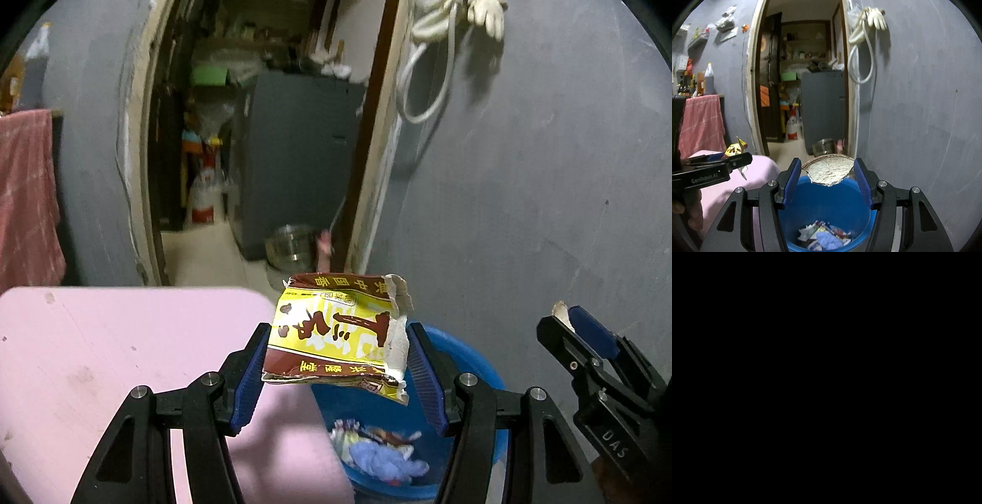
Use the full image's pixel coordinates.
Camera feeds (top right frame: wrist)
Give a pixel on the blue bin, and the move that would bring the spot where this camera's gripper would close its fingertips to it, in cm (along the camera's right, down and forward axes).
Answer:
(827, 209), offset (0.4, 26.2, 24.1)

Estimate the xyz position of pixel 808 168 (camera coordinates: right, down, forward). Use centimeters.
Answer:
(-1.8, 4.1, 12.0)

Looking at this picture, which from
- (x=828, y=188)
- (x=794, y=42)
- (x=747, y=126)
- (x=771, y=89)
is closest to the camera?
(x=828, y=188)

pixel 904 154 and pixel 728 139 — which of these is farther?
pixel 728 139

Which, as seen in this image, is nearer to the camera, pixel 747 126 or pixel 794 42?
pixel 747 126

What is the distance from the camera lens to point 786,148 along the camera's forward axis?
4.685ft

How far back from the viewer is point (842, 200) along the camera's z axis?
0.34 metres

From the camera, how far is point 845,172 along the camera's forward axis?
116 mm

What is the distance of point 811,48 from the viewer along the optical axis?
172.7cm

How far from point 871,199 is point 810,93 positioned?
109.1 cm

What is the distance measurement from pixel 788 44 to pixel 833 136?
5.806ft

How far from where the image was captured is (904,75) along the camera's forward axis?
418mm

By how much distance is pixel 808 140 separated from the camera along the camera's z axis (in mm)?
1208

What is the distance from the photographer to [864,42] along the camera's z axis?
0.59m

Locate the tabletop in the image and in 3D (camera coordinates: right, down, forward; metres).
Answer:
(759, 170), at (-0.174, 0.109, 0.264)

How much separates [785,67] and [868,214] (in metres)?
2.06

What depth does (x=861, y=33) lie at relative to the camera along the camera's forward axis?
1.690 feet

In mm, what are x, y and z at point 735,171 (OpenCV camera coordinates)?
(-250, 117, 244)

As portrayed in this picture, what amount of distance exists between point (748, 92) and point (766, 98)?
80.9 cm
